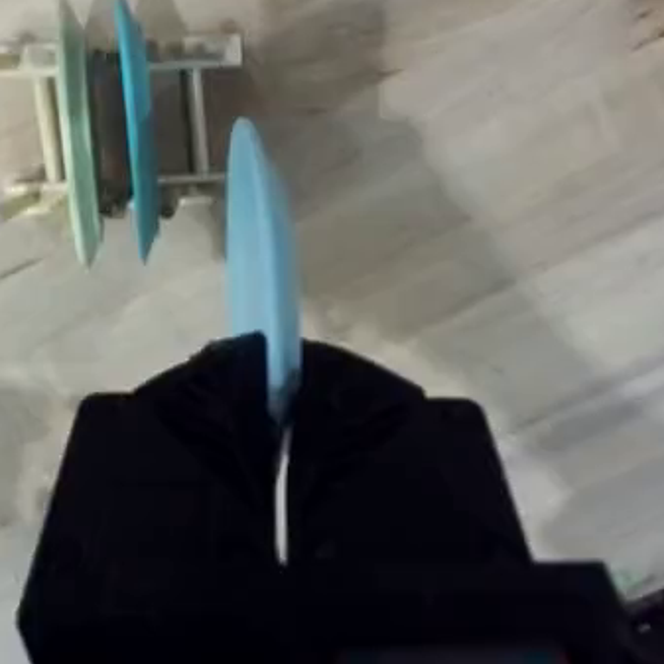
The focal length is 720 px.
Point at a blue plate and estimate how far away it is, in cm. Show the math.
Pixel: (134, 66)
Edges: (128, 8), (150, 249)
Size in the image = √((150 − 128)² + (249 − 8)²) = 242 px
Physical size ≈ 9.5 cm
Distance = focal length × physical size ÷ size in the image = 720 × 9.5 ÷ 242 = 28.3 cm
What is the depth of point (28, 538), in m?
0.449
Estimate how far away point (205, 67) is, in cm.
35.8
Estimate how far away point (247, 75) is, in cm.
37.4
